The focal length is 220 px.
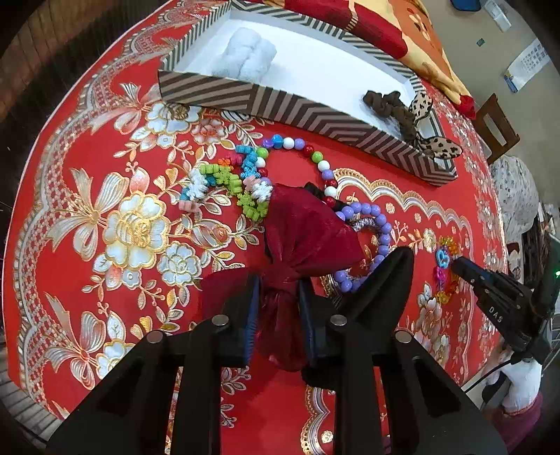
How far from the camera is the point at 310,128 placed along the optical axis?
17.2cm

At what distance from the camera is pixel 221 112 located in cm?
15.9

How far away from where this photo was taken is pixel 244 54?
0.136 m

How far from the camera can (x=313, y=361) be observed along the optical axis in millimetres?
66

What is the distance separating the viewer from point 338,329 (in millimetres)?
72

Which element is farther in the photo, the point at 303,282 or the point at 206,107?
the point at 206,107

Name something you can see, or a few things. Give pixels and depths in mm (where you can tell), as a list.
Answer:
- snowflake-bead bracelet [224,178]
- red flowered tablecloth [105,175]: 122 mm
- dark red velvet bow [308,230]: 115 mm
- purple bead bracelet [381,227]

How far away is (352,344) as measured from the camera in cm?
6.4

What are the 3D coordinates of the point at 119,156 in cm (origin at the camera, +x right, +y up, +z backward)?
(-12.2, 5.6, -12.7)

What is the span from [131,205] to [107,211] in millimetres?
20

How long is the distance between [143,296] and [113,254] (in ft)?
0.116

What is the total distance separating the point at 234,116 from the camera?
0.162 metres

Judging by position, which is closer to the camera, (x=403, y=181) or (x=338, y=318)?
(x=338, y=318)

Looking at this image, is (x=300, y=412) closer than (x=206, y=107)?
Yes

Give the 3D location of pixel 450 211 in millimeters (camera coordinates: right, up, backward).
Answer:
(235, 25, -224)

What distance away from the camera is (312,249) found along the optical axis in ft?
0.364

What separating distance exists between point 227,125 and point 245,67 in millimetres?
53

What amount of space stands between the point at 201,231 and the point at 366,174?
0.497 ft
